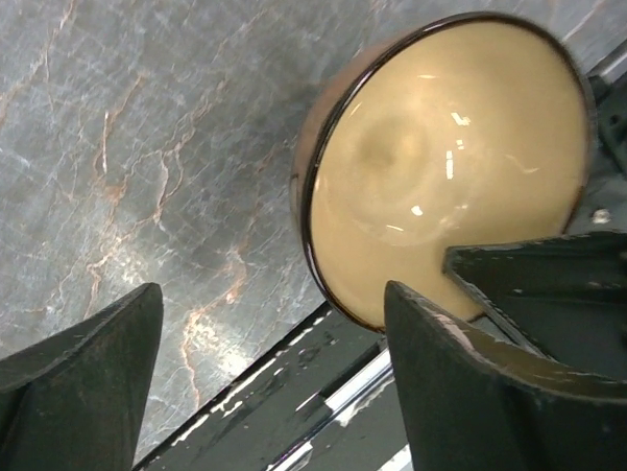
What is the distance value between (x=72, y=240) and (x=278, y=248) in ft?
0.393

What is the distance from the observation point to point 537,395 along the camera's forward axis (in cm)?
6.4

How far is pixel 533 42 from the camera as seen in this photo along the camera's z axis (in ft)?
0.545

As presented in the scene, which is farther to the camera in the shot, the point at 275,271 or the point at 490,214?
the point at 275,271

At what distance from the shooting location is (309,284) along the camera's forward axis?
286mm

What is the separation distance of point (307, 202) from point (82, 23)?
17.6cm

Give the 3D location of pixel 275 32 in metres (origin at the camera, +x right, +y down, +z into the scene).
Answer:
(-0.022, -0.116, 0.257)

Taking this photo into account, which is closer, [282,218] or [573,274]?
[573,274]

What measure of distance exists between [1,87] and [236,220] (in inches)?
5.73

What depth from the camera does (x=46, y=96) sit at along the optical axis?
23.3cm

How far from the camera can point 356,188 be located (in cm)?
22.2

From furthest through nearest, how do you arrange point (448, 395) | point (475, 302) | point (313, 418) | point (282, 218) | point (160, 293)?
point (313, 418) → point (282, 218) → point (475, 302) → point (160, 293) → point (448, 395)

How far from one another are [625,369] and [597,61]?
227 mm

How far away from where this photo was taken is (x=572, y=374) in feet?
0.261

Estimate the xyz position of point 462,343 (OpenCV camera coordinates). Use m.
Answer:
(0.030, 0.022, 0.095)

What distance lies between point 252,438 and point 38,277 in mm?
167

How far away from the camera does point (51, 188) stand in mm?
240

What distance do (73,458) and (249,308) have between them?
0.655 ft

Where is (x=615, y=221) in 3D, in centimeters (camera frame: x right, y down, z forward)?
(20.9, -0.9, 32.9)

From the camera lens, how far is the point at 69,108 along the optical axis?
236 mm

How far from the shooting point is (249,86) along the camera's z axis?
0.258 metres

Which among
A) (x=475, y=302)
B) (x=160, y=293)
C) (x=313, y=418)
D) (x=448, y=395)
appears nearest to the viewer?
(x=448, y=395)

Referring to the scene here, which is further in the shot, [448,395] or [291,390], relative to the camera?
[291,390]
